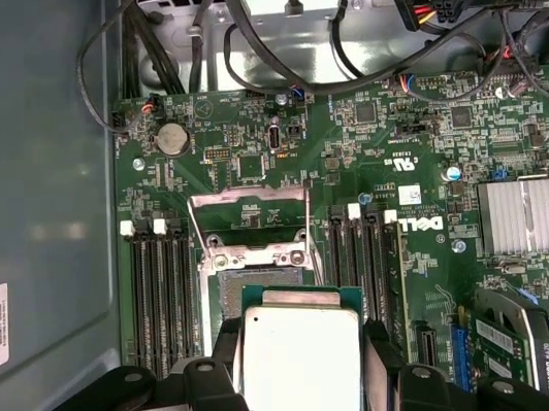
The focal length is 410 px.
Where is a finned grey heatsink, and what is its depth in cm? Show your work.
Position in the image: (524, 212)
Endpoints: (521, 180), (528, 252)
Span in the image = sqrt((528 - 521)^2 + (252 - 180)^2) = 72 px
Real span: about 4.2 cm
Depth = focal length * real span / span in the image = 410 * 4.2 / 72 = 23.9 cm
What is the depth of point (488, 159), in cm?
24.8
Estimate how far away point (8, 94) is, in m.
0.165
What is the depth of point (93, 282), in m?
0.231
